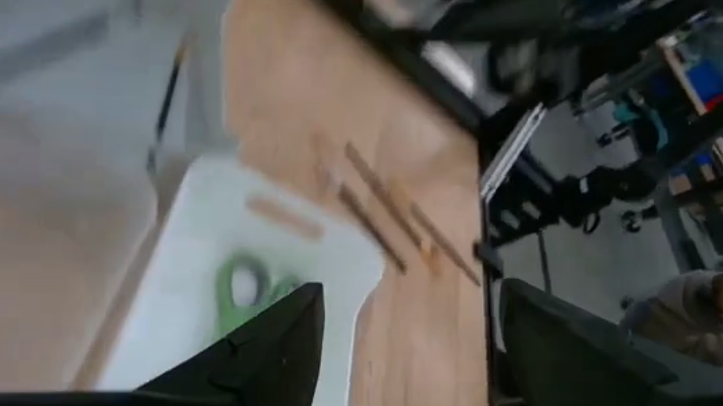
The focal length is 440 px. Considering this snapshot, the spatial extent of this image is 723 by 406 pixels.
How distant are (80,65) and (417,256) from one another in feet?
1.087

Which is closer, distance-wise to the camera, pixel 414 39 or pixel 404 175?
pixel 404 175

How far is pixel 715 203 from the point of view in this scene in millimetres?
3292

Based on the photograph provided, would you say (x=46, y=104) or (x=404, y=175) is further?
(x=404, y=175)

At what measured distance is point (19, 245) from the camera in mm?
237

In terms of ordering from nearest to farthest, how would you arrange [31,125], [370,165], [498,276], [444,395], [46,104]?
[31,125], [46,104], [444,395], [370,165], [498,276]

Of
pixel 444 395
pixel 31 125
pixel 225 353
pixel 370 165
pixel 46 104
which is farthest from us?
pixel 370 165

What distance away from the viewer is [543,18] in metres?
0.247

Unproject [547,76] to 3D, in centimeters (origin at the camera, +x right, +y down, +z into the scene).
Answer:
(12.2, -8.3, 28.7)

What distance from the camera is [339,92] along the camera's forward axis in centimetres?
50.0

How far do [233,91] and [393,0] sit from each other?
411 millimetres

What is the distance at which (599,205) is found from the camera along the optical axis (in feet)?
2.470

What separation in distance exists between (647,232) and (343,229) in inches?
175.23

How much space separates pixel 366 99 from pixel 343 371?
0.348m

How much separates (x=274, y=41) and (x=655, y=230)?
4384 millimetres

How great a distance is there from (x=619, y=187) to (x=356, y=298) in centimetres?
60.4

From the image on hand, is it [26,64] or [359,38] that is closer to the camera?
[26,64]

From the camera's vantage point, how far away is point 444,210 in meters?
0.532

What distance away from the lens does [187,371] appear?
0.205 feet

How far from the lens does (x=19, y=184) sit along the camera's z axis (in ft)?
0.762

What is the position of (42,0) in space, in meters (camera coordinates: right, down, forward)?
(-0.223, -0.141, 0.312)

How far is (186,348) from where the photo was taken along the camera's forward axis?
0.268 meters

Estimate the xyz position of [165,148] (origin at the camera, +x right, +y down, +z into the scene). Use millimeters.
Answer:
(-142, -40, 322)
